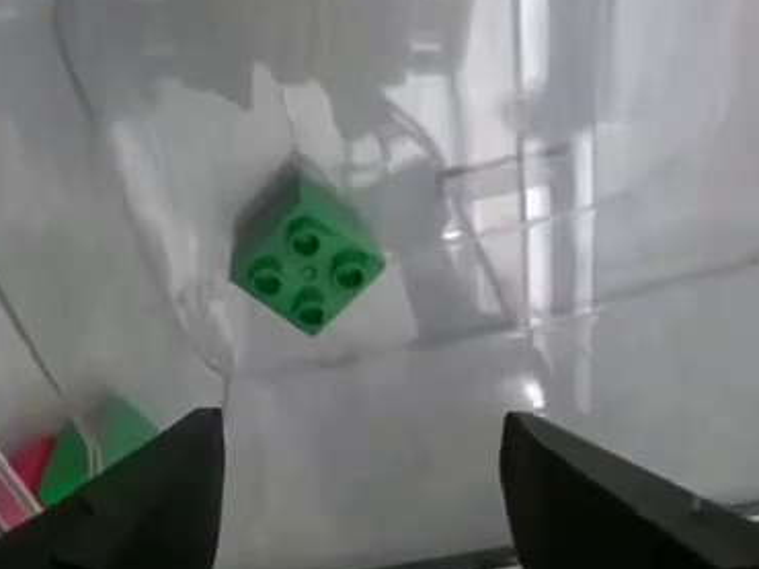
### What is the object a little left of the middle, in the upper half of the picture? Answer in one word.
Block

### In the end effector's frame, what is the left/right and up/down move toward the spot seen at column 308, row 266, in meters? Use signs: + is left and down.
(0.009, -0.005)

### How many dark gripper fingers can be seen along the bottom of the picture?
There are two dark gripper fingers.

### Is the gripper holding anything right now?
No, its two dark fingers are open with nothing between them.

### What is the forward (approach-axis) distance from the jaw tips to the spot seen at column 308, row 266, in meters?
0.091

